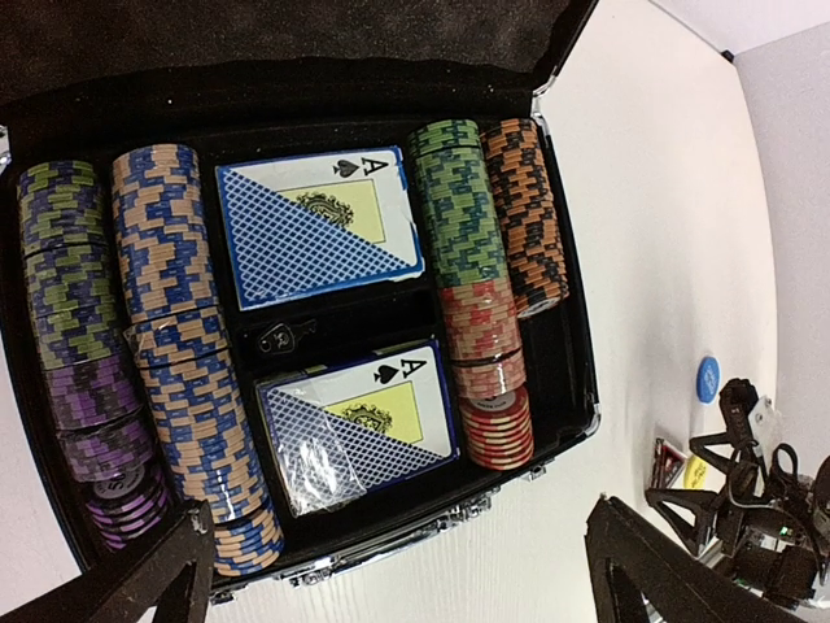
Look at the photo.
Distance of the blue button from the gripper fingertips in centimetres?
43.8 cm
